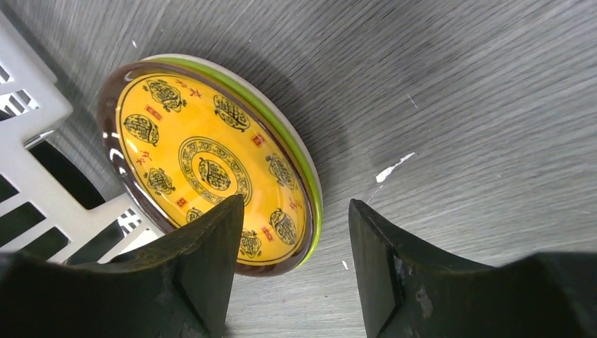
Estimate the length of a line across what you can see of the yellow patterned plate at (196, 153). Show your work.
Actual size ≈ 14.6 cm
Edge pixels: (124, 67), (287, 270)
Size in the image = √((287 - 124)² + (270 - 67)²) = 260 px
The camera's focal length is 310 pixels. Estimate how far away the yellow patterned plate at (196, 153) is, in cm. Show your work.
Depth = focal length × actual size / size in the image = 310 × 14.6 / 260 = 17.4 cm
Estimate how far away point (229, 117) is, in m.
0.158
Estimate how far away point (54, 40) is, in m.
0.207
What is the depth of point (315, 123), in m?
0.160
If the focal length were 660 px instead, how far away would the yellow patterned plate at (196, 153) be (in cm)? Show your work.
Depth = focal length × actual size / size in the image = 660 × 14.6 / 260 = 37.1 cm
